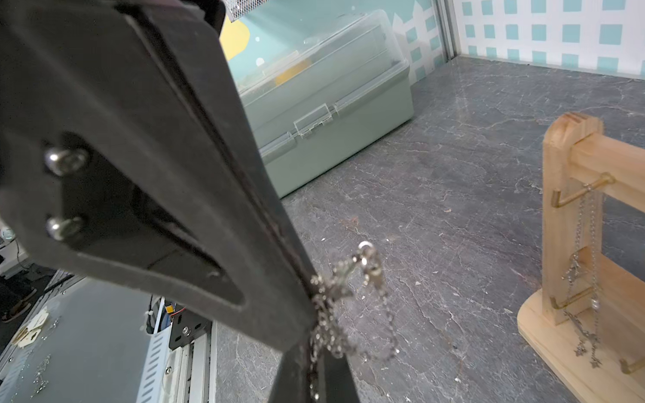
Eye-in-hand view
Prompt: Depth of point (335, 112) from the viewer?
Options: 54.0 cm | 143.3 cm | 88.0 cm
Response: 54.0 cm

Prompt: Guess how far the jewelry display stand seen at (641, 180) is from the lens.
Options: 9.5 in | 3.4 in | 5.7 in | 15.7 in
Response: 5.7 in

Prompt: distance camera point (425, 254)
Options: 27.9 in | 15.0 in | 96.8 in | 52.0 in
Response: 15.0 in

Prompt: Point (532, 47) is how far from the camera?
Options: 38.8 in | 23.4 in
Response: 23.4 in

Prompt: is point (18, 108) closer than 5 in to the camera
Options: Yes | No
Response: Yes

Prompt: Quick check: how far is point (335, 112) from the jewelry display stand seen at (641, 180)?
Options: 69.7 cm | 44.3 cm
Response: 44.3 cm

